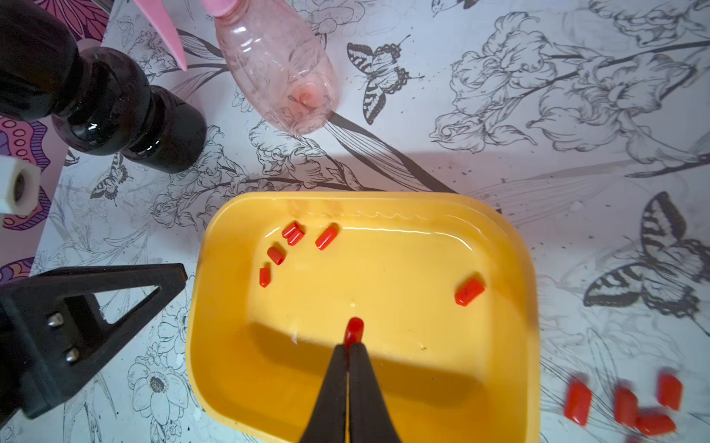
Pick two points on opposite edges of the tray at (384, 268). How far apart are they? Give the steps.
True size ~ 24.7 cm
Edge pixels: (189, 317), (537, 317)
Apparent size = 537 - 189 = 348 px
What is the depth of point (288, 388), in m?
0.221
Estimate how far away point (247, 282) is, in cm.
25.9
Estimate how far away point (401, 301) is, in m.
0.217
